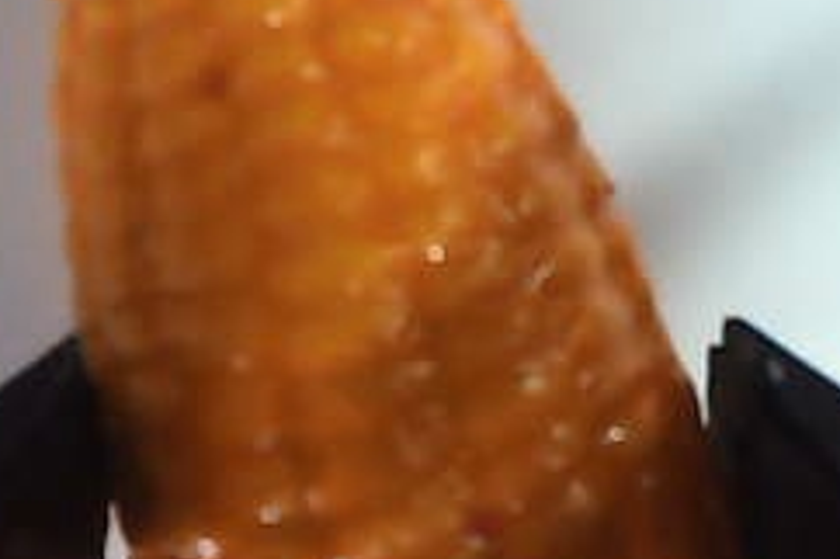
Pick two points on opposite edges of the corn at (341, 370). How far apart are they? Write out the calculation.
True size ≈ 4.2 cm
Edges: (112, 432), (649, 289)
Apparent size = sqrt((649 - 112)^2 + (432 - 289)^2) = 556 px
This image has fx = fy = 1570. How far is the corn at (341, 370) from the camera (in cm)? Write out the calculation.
Depth = focal length * true size / apparent size = 1570 * 4.2 / 556 = 11.9 cm
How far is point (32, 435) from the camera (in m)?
0.107
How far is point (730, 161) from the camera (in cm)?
16.7
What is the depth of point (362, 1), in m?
0.116
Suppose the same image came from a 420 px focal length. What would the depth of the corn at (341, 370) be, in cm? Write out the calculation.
Depth = focal length * true size / apparent size = 420 * 4.2 / 556 = 3.2 cm
